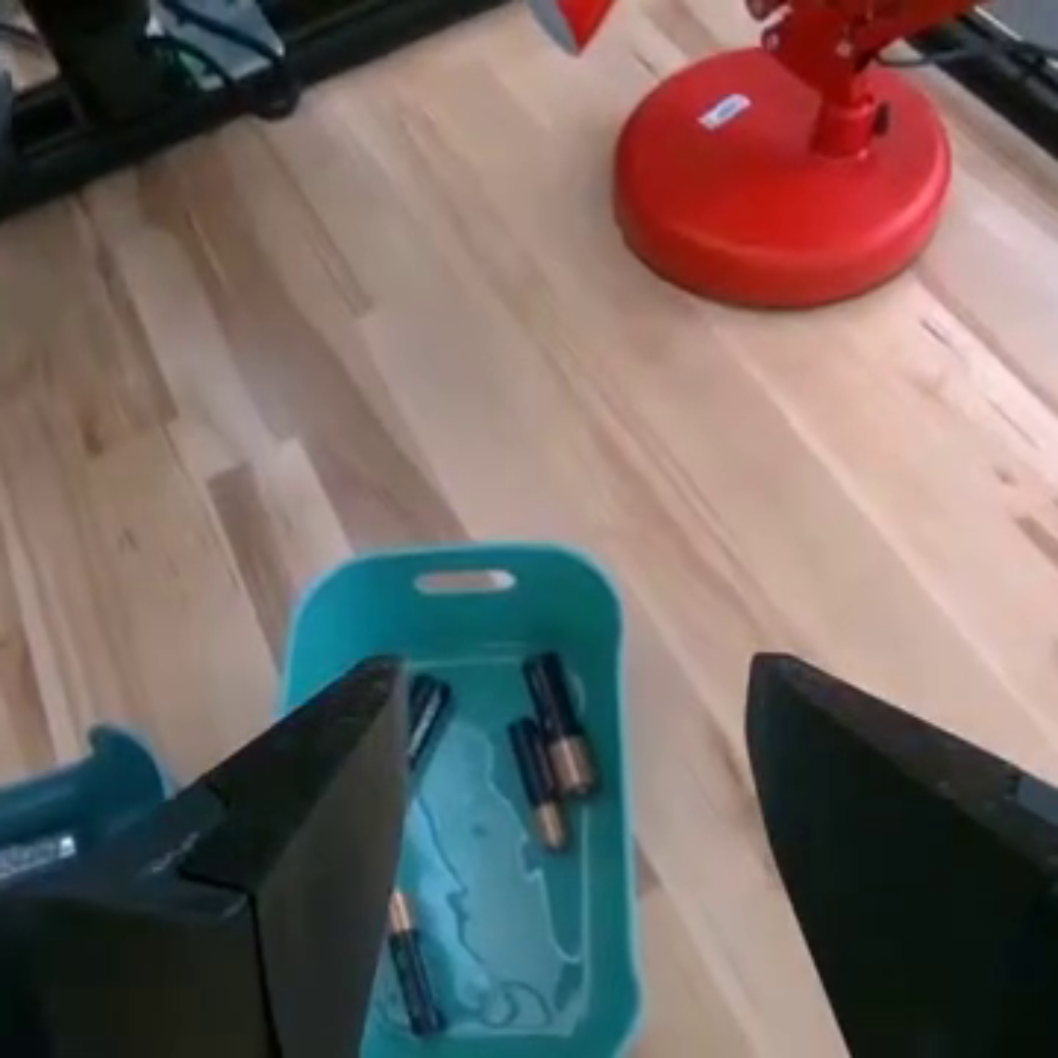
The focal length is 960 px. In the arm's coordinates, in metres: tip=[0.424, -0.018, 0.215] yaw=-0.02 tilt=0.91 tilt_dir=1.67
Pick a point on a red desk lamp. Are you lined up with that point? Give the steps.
Red desk lamp: at (792, 177)
Going straight down, the gripper lands at: (639, 940)
Gap right in the picture ≈ 0.088 m
Gap up in the picture ≈ 0.304 m
Picture right, in the arm's axes = (cos(yaw), sin(yaw)) = (cos(-0.02), sin(-0.02)) = (1.000, -0.020)
Picture up, in the arm's axes = (-sin(yaw), cos(yaw)) = (0.020, 1.000)
Move = gap right × picture right + gap up × picture up = 0.088 × (1.000, -0.020) + 0.304 × (0.020, 1.000) = (0.094, 0.302) m
Target = tip + move = (0.424, -0.018) + (0.094, 0.302) = (0.518, 0.284) m
Distance to move = √(0.094² + 0.302²) = 0.316 m
Lined up (within 0.02 m)? 0.316 ≥ 0.02, so no
